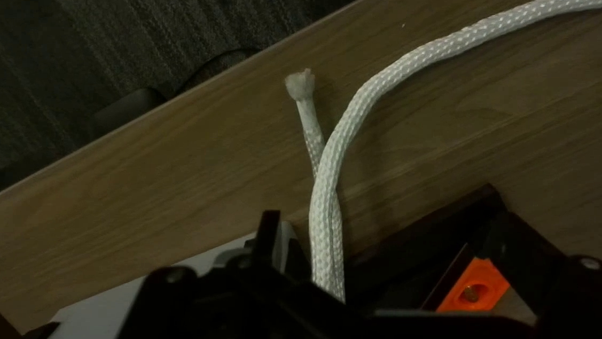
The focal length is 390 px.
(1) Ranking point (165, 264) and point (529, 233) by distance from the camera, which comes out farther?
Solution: Point (165, 264).
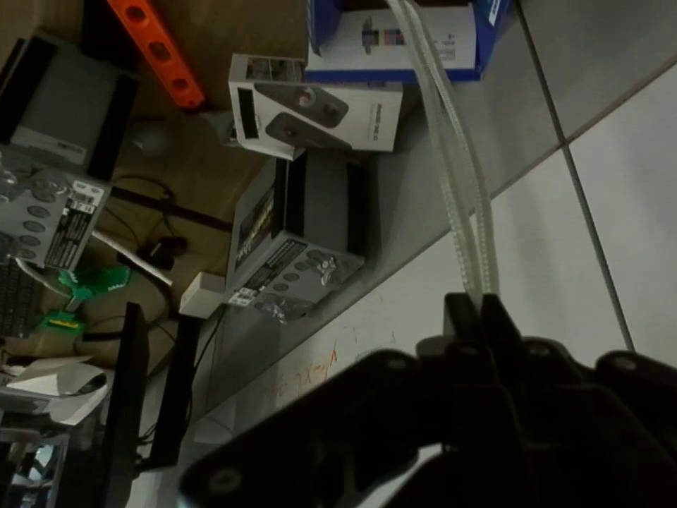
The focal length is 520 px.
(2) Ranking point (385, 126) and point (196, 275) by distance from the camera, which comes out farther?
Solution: Point (196, 275).
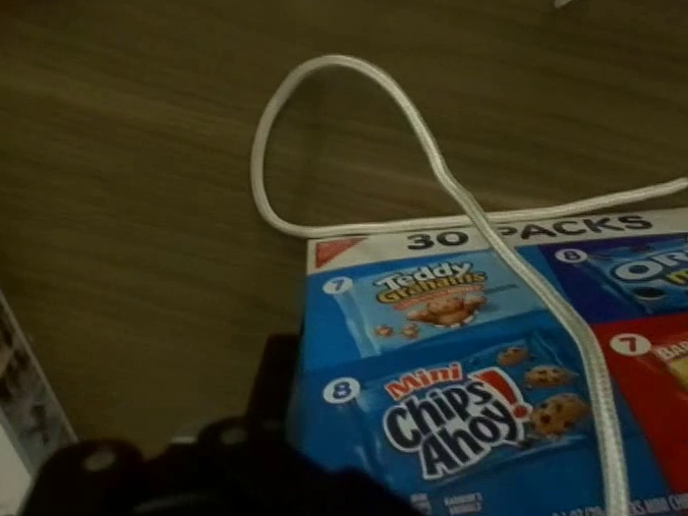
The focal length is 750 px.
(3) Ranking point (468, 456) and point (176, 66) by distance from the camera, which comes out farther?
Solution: Point (176, 66).
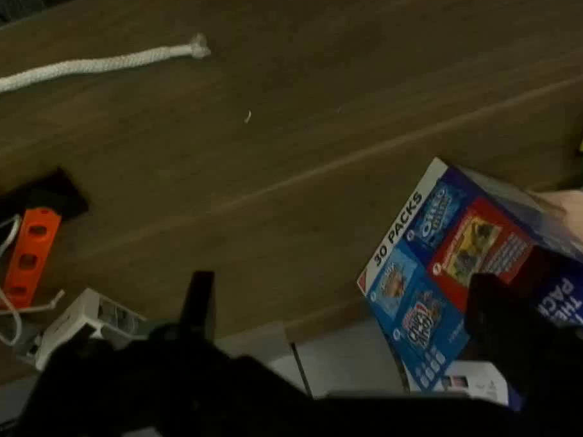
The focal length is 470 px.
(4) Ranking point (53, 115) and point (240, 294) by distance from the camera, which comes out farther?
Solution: Point (240, 294).
